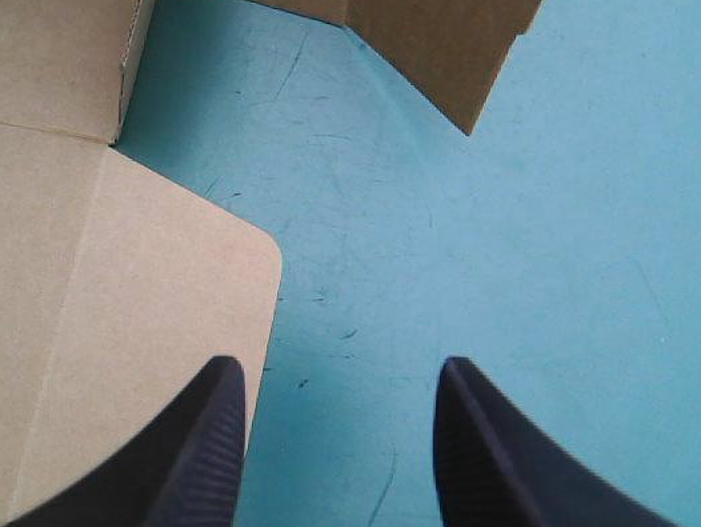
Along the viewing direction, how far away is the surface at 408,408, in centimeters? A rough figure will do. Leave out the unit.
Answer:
33
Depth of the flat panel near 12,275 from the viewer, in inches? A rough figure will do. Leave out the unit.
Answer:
12
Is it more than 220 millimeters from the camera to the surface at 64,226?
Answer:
yes
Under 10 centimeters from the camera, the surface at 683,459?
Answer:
no
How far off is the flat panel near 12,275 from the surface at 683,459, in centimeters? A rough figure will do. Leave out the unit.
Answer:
34
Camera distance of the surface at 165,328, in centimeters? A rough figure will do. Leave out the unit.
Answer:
32
